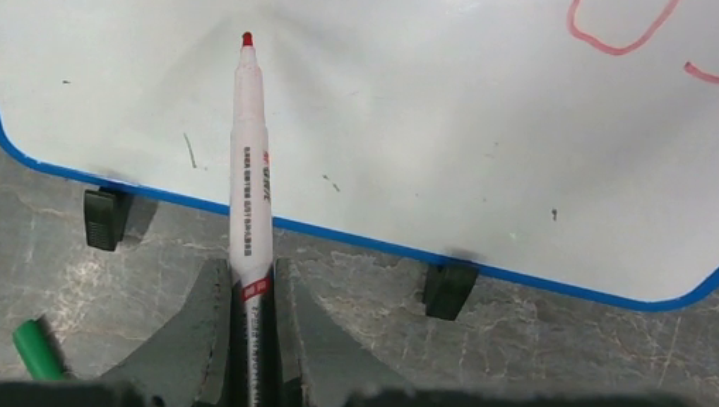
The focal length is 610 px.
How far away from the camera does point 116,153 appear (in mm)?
237

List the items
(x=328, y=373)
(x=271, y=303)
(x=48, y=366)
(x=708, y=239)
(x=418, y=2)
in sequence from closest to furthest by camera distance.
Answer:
(x=328, y=373) < (x=271, y=303) < (x=418, y=2) < (x=708, y=239) < (x=48, y=366)

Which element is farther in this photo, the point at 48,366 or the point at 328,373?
the point at 48,366

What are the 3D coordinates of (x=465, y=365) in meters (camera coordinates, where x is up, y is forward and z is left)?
(-0.074, 0.290, -0.047)

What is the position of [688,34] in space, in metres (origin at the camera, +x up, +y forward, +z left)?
(0.046, 0.181, -0.088)

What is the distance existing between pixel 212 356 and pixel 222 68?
0.457 ft

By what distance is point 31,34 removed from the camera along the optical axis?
0.654 feet

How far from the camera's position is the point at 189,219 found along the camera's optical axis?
0.907ft

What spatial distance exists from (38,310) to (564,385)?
9.68 inches

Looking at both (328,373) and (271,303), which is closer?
(328,373)

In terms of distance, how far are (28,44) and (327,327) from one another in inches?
6.70

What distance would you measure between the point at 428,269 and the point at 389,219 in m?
0.045

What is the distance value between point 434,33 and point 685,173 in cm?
9.7

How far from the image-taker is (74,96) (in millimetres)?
218

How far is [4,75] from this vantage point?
0.213 m

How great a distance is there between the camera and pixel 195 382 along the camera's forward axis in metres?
0.074

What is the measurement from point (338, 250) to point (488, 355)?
8.3 centimetres

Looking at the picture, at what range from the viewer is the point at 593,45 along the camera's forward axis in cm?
18.7

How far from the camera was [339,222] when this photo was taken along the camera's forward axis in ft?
0.829

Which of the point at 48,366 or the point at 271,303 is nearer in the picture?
the point at 271,303

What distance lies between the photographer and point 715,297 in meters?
0.303

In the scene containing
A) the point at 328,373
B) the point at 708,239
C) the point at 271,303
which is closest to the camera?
the point at 328,373

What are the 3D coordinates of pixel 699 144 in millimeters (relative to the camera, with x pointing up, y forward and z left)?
(18, 208, -105)
